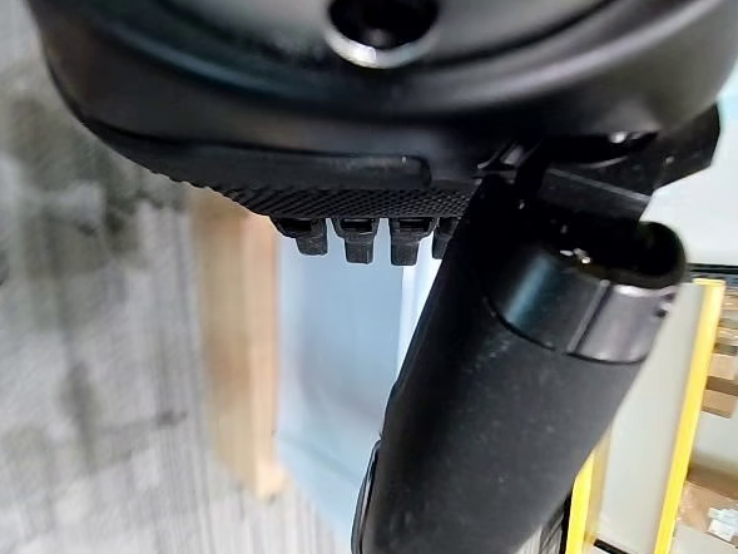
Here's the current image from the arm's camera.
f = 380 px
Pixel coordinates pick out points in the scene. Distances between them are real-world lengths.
What's the straight distance from the point at (467, 171) over to the point at (144, 166)? Reply in plain English.
Answer:
The point at (467, 171) and the point at (144, 166) are 2.1 inches apart.
Based on this photo, what's the distance between the point at (536, 470) and the point at (125, 166)? Reply in plain English.
Answer:
A straight line from the point at (536, 470) to the point at (125, 166) would be 25.6 inches long.
what depth is the point at (479, 24) at
Reply in plain English.
Answer:
The camera is separated from the point at (479, 24) by 1.7 inches.
What's the camera depth reading for the point at (125, 166)? Reply in plain English.
Answer:
The point at (125, 166) appears at a camera distance of 22.2 inches.
Camera-to-point at (536, 470) range? Reply in plain English.
Answer:
In this image, the depth of the point at (536, 470) is roughly 2.7 inches.
Order the point at (94, 345) and the point at (467, 171) by distance to the camera: which is closest? Reply in plain English.
Answer:
Checking the point at (94, 345) against the point at (467, 171), the one with less depth is the point at (467, 171).
So how far is the point at (479, 24) from the point at (103, 310)? Reply in plain English.
Answer:
Taking depth into account, the point at (479, 24) and the point at (103, 310) are 26.1 inches apart.
does the point at (103, 310) sit further than 9.8 inches away from the lens
(yes/no)
Answer:
yes
